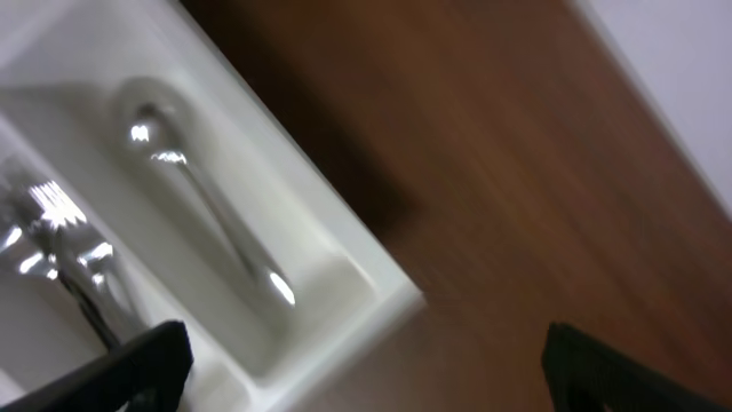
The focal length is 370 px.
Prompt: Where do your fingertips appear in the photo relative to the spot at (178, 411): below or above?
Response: Above.

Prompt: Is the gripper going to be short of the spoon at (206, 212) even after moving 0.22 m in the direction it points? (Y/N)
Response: N.

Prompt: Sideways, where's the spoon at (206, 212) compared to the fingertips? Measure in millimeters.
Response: 113 left

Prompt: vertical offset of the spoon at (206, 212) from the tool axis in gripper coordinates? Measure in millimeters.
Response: 44 down

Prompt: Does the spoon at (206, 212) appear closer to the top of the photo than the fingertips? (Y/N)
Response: Y.

